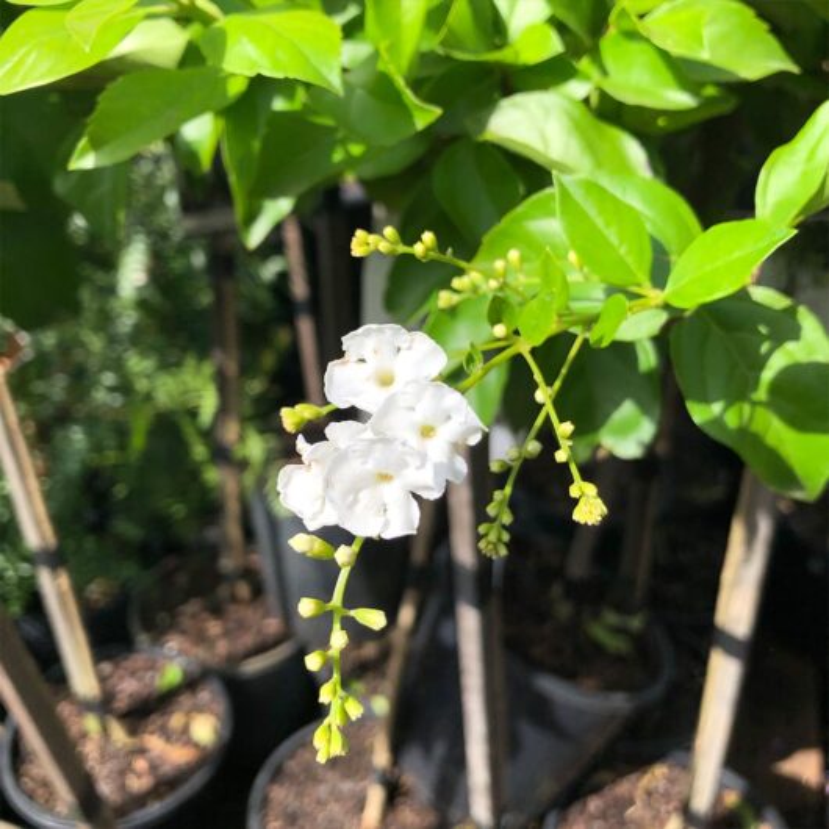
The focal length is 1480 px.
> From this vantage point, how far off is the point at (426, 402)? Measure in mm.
328 millimeters
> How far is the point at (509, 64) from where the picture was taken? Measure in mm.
392 millimeters
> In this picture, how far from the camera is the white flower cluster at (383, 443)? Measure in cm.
32.8 centimeters
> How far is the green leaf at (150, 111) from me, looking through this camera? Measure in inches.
14.8 inches
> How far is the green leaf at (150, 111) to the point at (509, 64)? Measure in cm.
9.5 centimeters
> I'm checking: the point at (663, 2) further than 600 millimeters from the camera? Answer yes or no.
no
